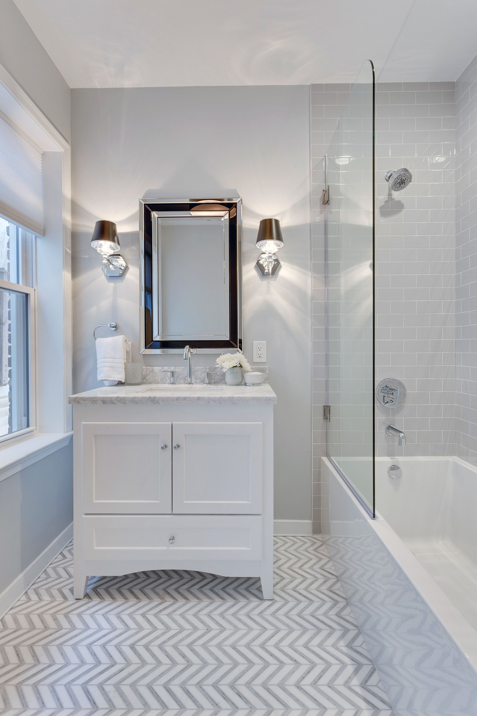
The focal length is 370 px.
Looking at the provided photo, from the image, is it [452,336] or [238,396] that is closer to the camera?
[238,396]

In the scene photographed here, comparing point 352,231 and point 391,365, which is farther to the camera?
point 391,365

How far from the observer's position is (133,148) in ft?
6.81

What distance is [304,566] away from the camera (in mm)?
1784

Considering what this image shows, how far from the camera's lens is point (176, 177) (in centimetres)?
208

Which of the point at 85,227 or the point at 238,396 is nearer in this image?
the point at 238,396

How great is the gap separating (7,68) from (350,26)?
151cm

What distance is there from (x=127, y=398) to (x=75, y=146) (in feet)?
5.08

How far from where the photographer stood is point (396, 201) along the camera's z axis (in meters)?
1.93

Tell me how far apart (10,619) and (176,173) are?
2.22 m

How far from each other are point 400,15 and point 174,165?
4.10ft

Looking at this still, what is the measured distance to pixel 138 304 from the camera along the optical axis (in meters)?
2.11

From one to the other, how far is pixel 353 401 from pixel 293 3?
1.70 metres

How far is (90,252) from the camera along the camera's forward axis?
210 cm

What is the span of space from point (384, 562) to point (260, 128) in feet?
7.05

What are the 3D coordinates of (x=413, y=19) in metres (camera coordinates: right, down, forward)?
(0.78, -1.52, 1.65)

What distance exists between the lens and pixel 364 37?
1757 millimetres

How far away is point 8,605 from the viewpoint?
1486 millimetres

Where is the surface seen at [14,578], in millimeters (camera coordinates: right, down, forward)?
(-941, 925, 1540)

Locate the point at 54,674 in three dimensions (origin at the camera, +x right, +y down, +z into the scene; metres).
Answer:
(-0.60, 1.03, 1.19)

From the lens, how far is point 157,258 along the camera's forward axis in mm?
2078
